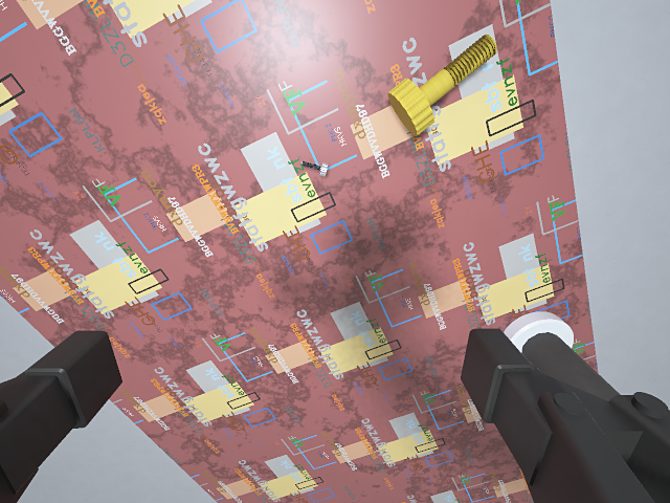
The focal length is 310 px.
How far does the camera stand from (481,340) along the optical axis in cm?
7.5

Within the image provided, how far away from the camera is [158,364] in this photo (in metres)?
0.429

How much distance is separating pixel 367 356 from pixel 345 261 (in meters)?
0.154

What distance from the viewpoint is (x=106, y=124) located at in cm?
30.6

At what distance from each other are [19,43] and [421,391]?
0.609 meters

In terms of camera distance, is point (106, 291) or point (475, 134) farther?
point (106, 291)

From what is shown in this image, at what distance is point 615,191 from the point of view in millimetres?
1155

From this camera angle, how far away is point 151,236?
0.355 metres

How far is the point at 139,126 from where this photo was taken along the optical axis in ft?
1.011

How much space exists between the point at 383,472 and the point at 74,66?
69.9 centimetres

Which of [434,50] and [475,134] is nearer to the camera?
[434,50]

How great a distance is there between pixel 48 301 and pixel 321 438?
433 mm

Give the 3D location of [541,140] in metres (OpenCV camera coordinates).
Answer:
(0.220, -0.117, 0.325)

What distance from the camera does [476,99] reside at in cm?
30.7

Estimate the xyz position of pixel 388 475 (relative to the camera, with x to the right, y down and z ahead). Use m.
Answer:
(0.096, 0.397, 0.543)

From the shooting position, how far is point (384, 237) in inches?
14.30

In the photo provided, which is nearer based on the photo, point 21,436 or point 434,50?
point 21,436

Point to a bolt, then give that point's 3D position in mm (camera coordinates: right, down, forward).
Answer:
(317, 167), at (-18, -88, 320)
